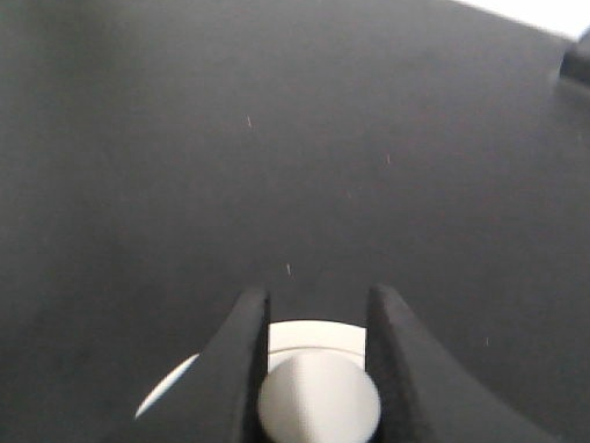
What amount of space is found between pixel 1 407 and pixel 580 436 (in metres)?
0.234

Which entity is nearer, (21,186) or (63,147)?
(21,186)

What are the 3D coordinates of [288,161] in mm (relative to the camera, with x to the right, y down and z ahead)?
(-5, -41, 387)

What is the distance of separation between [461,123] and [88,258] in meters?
0.277

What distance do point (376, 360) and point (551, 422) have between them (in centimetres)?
16.7

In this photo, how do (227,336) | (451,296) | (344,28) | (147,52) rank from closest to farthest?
(227,336), (451,296), (147,52), (344,28)

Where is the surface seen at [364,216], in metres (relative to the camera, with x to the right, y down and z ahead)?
(0.042, -0.003, 0.338)

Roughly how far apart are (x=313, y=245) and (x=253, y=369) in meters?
0.230

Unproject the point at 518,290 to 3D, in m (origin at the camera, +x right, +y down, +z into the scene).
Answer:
(0.113, 0.035, 0.287)

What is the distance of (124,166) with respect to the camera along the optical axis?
0.387 meters

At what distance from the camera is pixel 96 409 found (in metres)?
0.243

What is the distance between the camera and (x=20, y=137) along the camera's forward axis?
421 millimetres

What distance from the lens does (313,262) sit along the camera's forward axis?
1.009 feet

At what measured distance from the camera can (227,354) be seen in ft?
0.297

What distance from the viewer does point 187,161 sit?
1.280ft

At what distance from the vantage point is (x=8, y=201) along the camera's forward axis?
1.178 ft

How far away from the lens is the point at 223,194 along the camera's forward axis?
14.16 inches

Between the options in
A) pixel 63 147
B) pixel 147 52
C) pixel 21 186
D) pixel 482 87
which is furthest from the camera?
pixel 147 52

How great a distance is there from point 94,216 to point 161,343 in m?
0.114

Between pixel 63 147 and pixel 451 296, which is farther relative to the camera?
pixel 63 147

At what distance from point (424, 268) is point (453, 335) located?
4.6cm

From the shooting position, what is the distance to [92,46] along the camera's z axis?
55.5 centimetres

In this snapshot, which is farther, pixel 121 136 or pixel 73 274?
pixel 121 136
